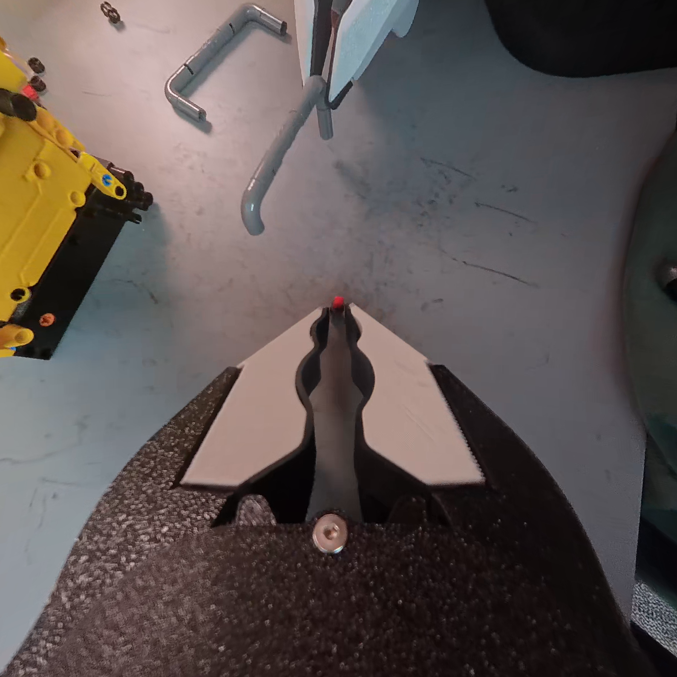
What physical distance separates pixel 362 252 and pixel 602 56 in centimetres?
18.6

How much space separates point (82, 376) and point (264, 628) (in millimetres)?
171

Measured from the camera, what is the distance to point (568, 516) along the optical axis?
5.8 centimetres

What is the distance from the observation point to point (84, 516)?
0.479ft

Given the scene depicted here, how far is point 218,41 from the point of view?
0.190 m

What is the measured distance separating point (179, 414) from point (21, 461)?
14.1 centimetres

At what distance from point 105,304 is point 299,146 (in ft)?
0.468

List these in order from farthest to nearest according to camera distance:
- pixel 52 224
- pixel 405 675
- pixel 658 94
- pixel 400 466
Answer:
pixel 658 94 → pixel 52 224 → pixel 400 466 → pixel 405 675

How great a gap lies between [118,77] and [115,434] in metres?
0.217

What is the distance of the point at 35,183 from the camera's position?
0.395ft

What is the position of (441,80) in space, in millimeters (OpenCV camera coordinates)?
(65, -161, 190)

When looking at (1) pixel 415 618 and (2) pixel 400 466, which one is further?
(2) pixel 400 466

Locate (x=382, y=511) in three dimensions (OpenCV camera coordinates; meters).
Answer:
(0.021, 0.083, 0.145)

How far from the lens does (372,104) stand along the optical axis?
0.188 meters

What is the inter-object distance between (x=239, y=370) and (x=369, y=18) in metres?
0.156

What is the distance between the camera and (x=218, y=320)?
0.164 meters

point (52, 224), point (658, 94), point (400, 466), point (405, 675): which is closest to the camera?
point (405, 675)

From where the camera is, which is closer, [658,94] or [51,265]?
[51,265]

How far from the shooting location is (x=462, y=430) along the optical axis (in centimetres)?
7.5

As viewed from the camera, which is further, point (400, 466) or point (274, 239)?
point (274, 239)

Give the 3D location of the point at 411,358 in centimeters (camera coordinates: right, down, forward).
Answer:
(2.4, 0.7, 10.0)

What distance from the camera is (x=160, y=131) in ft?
0.608

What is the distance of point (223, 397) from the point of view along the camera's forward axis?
0.085m
